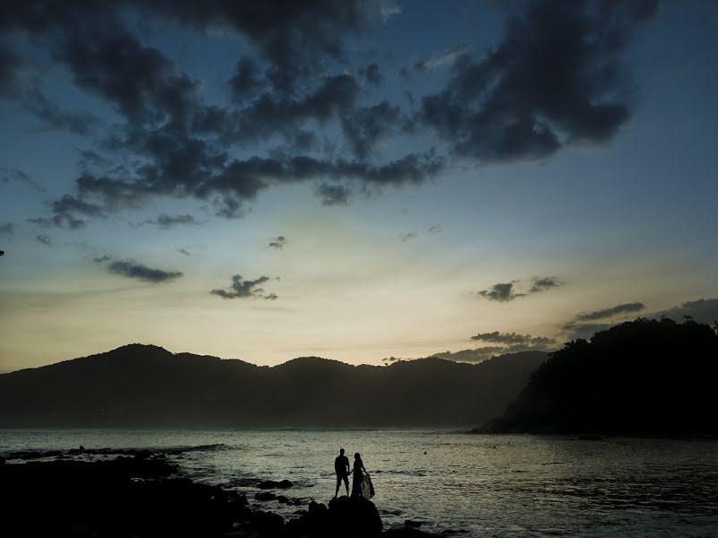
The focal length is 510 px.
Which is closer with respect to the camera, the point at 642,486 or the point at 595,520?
the point at 595,520

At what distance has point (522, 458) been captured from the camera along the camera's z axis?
73212 millimetres

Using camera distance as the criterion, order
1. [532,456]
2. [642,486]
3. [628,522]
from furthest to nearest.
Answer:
[532,456] > [642,486] > [628,522]

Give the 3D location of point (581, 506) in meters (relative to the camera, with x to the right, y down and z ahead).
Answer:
(14.43, 15.45, 32.72)

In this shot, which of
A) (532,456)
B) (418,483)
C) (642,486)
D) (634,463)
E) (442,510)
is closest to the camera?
(442,510)

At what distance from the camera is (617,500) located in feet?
113

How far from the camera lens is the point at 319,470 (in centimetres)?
6468

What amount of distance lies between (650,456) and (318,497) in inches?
1978

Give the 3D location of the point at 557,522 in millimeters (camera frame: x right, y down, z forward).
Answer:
(11039, 14101, 27978)

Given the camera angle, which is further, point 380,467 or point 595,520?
point 380,467

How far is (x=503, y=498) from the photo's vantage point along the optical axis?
1482 inches

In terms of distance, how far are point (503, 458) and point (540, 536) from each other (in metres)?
53.7

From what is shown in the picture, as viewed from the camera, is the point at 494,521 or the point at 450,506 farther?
the point at 450,506

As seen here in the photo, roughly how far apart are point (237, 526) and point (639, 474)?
40.8 m

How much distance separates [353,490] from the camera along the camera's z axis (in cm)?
2806

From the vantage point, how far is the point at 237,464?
7853cm

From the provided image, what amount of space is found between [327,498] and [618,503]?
67.2 ft

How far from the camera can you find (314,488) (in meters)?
46.3

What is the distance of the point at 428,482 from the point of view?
49.3 metres

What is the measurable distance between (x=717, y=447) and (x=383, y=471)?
53673 millimetres

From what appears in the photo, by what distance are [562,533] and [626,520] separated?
5440mm

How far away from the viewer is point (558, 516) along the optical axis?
2951cm

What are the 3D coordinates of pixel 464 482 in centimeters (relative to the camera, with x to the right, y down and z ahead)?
(1012, 2057, 4847)
